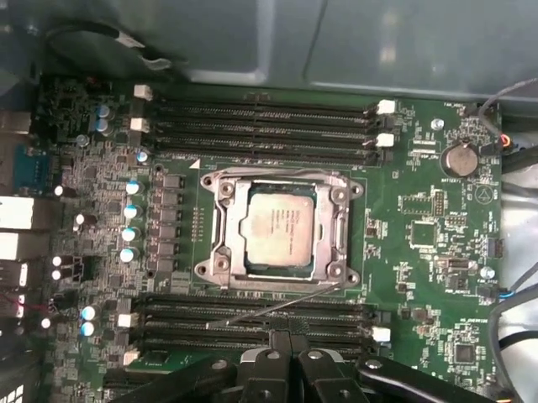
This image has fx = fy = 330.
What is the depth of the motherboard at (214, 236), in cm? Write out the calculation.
Physical size ≈ 29.1 cm
Opposite edges: (52, 240), (499, 231)
Size in pixels = √((499 − 52)² + (240 − 231)²) = 447 px
Depth = focal length × physical size / size in pixels = 330 × 29.1 / 447 = 21.5 cm
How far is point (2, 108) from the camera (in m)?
0.188
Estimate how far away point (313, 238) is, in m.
0.208
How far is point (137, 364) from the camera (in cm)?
19.8
